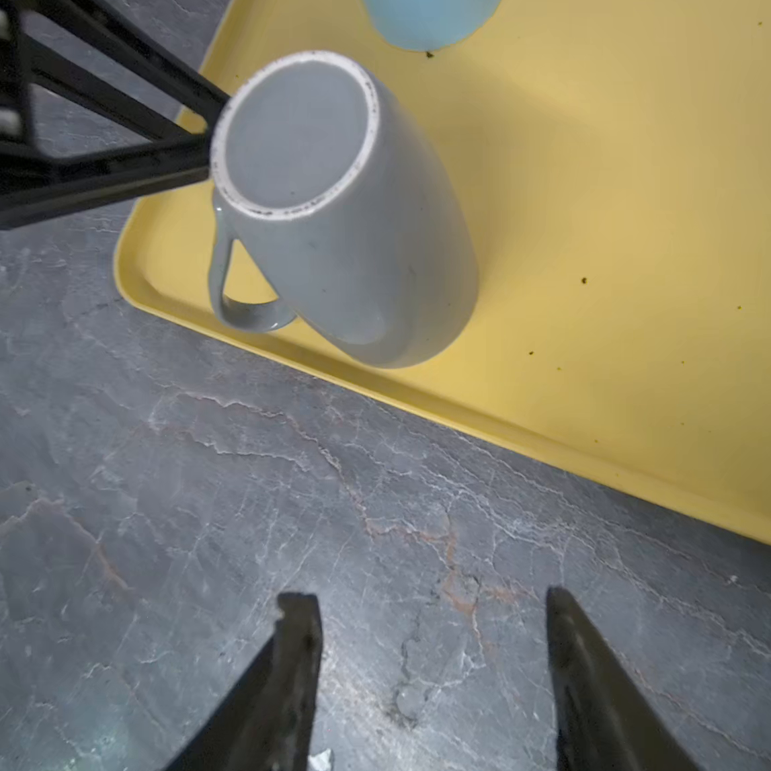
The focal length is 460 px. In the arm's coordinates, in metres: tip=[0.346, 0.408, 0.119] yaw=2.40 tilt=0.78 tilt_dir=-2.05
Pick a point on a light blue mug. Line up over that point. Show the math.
Light blue mug: at (425, 9)
Going straight down, the gripper lands at: (489, 559)
Error right in the picture ≈ -0.019 m
Error up in the picture ≈ 0.247 m
Picture right, in the arm's axes = (cos(yaw), sin(yaw)) = (cos(2.40), sin(2.40)) = (-0.737, 0.675)
Picture up, in the arm's axes = (-sin(yaw), cos(yaw)) = (-0.675, -0.737)
Move = error right * picture right + error up * picture up = -0.019 * (-0.737, 0.675) + 0.247 * (-0.675, -0.737) = (-0.153, -0.195) m
Goal = tip + move = (0.346, 0.408) + (-0.153, -0.195) = (0.193, 0.213) m
Distance to move = sqrt((-0.153)^2 + (-0.195)^2) = 0.248 m
Lined up already (within 0.02 m)? 0.248 >= 0.02, so no
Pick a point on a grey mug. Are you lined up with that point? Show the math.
Grey mug: at (335, 199)
Going straight down, the gripper lands at: (489, 559)
Error right in the picture ≈ -0.025 m
Error up in the picture ≈ 0.097 m
Picture right, in the arm's axes = (cos(yaw), sin(yaw)) = (cos(2.40), sin(2.40)) = (-0.737, 0.675)
Picture up, in the arm's axes = (-sin(yaw), cos(yaw)) = (-0.675, -0.737)
Move = error right * picture right + error up * picture up = -0.025 * (-0.737, 0.675) + 0.097 * (-0.675, -0.737) = (-0.047, -0.088) m
Goal = tip + move = (0.346, 0.408) + (-0.047, -0.088) = (0.299, 0.320) m
Distance to move = sqrt((-0.047)^2 + (-0.088)^2) = 0.100 m
Lined up (within 0.02 m)? 0.100 >= 0.02, so no
